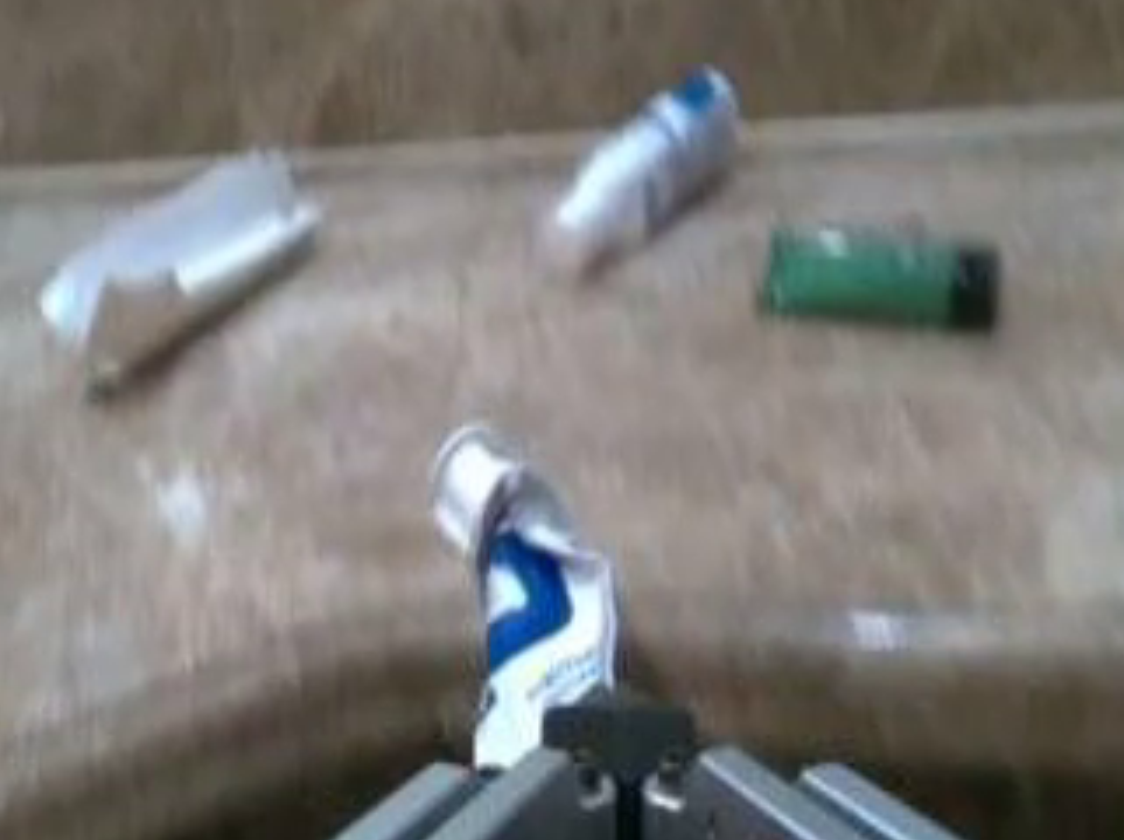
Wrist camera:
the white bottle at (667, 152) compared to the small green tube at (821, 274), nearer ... small green tube
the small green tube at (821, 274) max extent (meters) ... 0.094
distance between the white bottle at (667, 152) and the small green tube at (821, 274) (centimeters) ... 11.7
